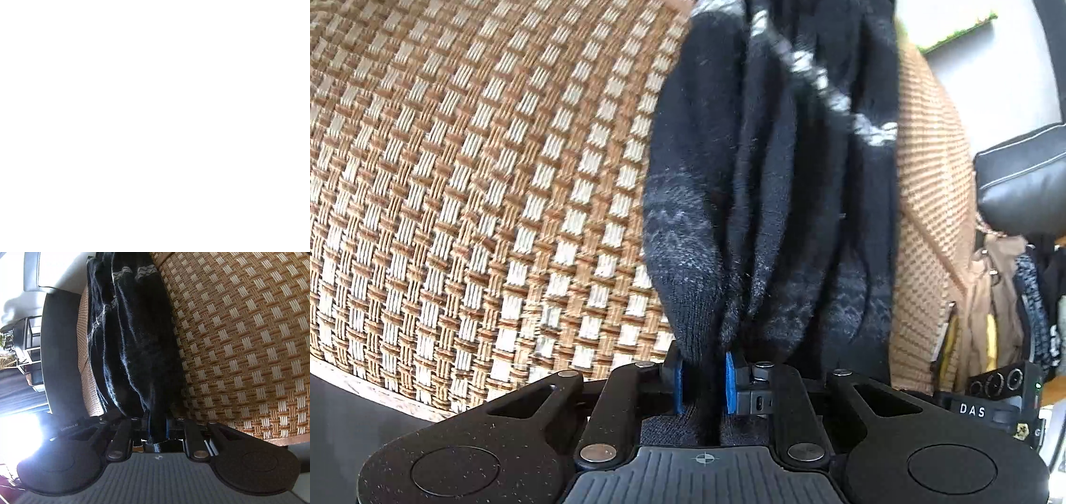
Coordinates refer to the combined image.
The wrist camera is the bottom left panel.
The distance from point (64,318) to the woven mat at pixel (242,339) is 86 cm.
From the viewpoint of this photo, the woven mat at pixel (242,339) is 11 cm away.
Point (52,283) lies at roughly 48 cm from the camera.
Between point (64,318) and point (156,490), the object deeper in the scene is point (64,318).
